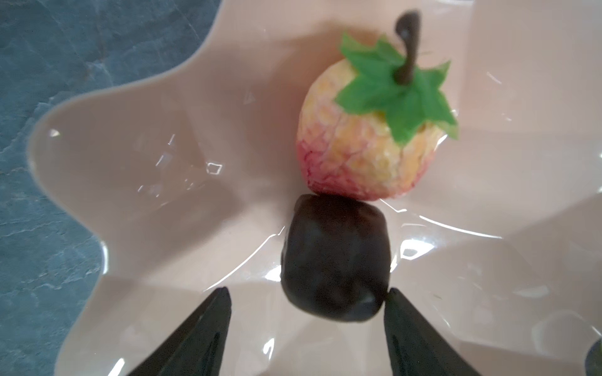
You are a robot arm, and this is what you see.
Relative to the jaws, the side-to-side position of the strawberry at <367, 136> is 19 mm right.
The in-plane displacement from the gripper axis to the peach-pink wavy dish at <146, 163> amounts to 62 mm left and 56 mm up.
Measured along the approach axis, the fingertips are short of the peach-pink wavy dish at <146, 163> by 18 mm.
